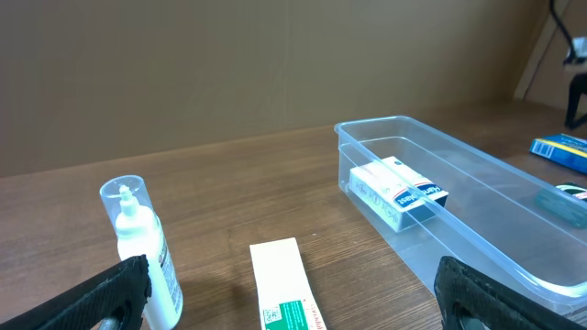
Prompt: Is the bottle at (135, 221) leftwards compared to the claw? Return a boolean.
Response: true

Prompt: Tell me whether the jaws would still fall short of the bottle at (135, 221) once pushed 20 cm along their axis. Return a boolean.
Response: false

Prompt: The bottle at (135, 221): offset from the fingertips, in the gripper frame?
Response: 11.5 cm left / 5.8 cm down / 10.3 cm forward

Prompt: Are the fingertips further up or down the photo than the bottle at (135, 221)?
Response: down

